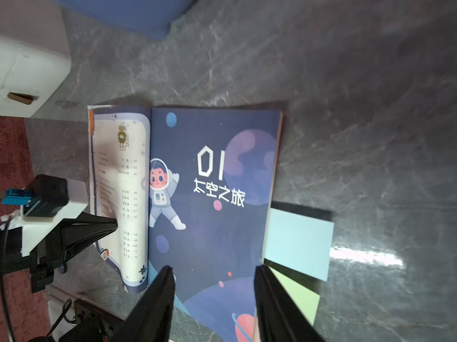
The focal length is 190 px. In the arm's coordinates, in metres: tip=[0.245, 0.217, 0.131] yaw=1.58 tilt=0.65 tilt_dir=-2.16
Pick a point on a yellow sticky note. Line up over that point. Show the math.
Yellow sticky note: at (306, 299)
Spot straight below the gripper: (277, 208)
Offset right in the picture ≈ 0.032 m
Offset up in the picture ≈ -0.079 m
Picture right, in the arm's axes = (cos(yaw), sin(yaw)) = (cos(1.58), sin(1.58)) = (-0.009, 1.000)
Picture up, in the arm's axes = (-sin(yaw), cos(yaw)) = (-1.000, -0.009)
Move = offset right × picture right + offset up × picture up = 0.032 × (-0.009, 1.000) + (-0.079) × (-1.000, -0.009) = (0.079, 0.033) m
Target = tip + move = (0.245, 0.217) + (0.079, 0.033) = (0.324, 0.250) m
Distance to move = √(0.079² + 0.033²) = 0.086 m
Lined up before the move (within 0.02 m)? 0.086 ≥ 0.02, so no
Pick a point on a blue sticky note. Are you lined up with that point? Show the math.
Blue sticky note: at (298, 239)
Spot straight below the gripper: (277, 208)
Offset right in the picture ≈ 0.022 m
Offset up in the picture ≈ -0.026 m
Picture right, in the arm's axes = (cos(yaw), sin(yaw)) = (cos(1.58), sin(1.58)) = (-0.009, 1.000)
Picture up, in the arm's axes = (-sin(yaw), cos(yaw)) = (-1.000, -0.009)
Move = offset right × picture right + offset up × picture up = 0.022 × (-0.009, 1.000) + (-0.026) × (-1.000, -0.009) = (0.026, 0.022) m
Target = tip + move = (0.245, 0.217) + (0.026, 0.022) = (0.271, 0.239) m
Distance to move = √(0.026² + 0.022²) = 0.034 m
Lined up (within 0.02 m)? 0.034 ≥ 0.02, so no
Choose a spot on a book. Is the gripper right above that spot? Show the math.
Book: at (182, 165)
Spot straight below the gripper: (277, 208)
Offset right in the picture ≈ -0.122 m
Offset up in the picture ≈ 0.035 m
Picture right, in the arm's axes = (cos(yaw), sin(yaw)) = (cos(1.58), sin(1.58)) = (-0.009, 1.000)
Picture up, in the arm's axes = (-sin(yaw), cos(yaw)) = (-1.000, -0.009)
Move = offset right × picture right + offset up × picture up = -0.122 × (-0.009, 1.000) + 0.035 × (-1.000, -0.009) = (-0.034, -0.122) m
Target = tip + move = (0.245, 0.217) + (-0.034, -0.122) = (0.211, 0.095) m
Distance to move = √((-0.034)² + (-0.122)²) = 0.127 m
Lined up (within 0.02 m)? 0.127 ≥ 0.02, so no
